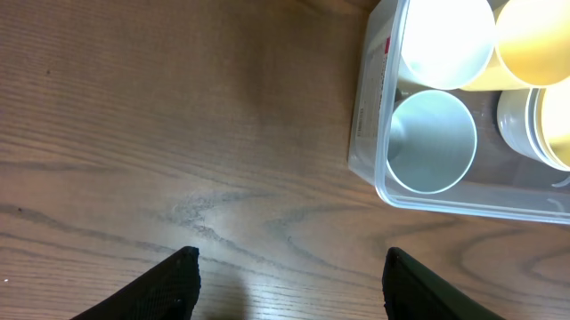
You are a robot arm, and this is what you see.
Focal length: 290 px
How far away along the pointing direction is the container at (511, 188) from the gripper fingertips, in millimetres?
210 millimetres
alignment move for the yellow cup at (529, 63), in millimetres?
right by 201 millimetres, up by 40 millimetres
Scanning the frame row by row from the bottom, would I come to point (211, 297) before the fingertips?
yes
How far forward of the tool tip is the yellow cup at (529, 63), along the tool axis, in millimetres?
178 millimetres
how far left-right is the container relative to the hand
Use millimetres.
right by 257 millimetres
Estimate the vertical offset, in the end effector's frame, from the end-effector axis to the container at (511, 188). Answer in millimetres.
down by 100 millimetres
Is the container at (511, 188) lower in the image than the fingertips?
no
